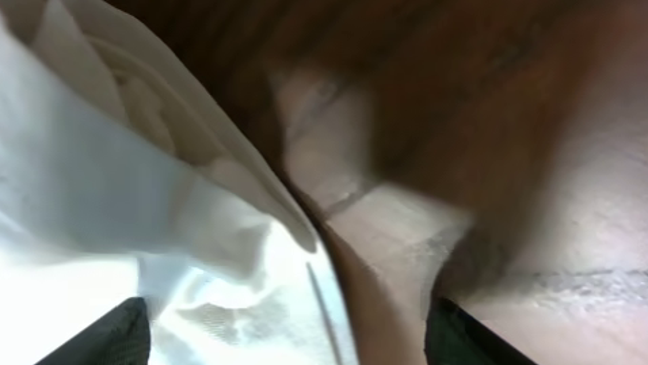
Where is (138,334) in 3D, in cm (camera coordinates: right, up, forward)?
(-3.8, -3.1, 8.6)

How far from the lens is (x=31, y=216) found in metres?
0.08

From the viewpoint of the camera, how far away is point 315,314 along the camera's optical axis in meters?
0.10

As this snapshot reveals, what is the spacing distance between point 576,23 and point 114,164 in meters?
0.08

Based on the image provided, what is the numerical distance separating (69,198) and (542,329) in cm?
9.8

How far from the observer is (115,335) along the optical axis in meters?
0.07

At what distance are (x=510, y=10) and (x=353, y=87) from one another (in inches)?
1.06

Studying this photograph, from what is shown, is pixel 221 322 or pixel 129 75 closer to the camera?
pixel 129 75

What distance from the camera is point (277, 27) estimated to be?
0.251ft

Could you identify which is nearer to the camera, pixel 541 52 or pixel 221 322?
pixel 541 52

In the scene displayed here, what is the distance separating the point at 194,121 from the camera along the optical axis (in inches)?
3.23

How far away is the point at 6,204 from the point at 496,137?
90 millimetres

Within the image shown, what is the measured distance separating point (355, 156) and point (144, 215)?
0.04m

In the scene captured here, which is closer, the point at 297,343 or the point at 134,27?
the point at 134,27

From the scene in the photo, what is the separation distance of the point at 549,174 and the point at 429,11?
35mm

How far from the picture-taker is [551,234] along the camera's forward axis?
84mm

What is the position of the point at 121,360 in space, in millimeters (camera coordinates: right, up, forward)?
(-37, -32, 77)

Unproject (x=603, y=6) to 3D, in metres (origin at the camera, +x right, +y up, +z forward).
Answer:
(0.039, 0.025, 0.064)

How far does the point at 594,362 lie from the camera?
0.318 feet

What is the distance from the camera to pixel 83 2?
0.08 metres

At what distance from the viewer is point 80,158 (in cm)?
7.5
